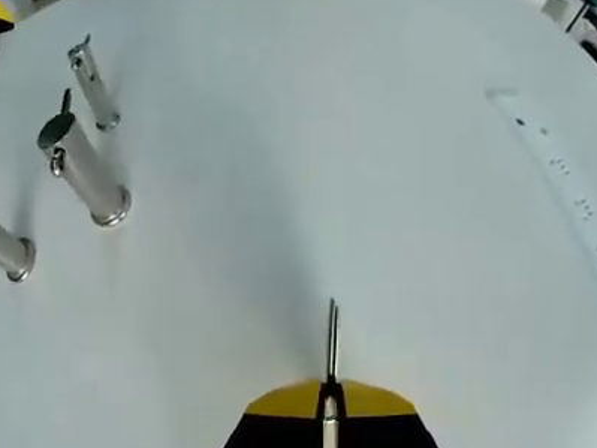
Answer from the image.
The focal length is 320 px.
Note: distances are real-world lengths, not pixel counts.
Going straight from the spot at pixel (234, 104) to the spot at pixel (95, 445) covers 20.7cm.
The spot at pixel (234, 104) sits 19.1cm from the camera.
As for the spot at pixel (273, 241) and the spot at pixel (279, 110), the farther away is the spot at pixel (279, 110).
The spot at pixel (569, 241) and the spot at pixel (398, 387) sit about 17.1cm from each other.
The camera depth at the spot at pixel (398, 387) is 12.4cm.
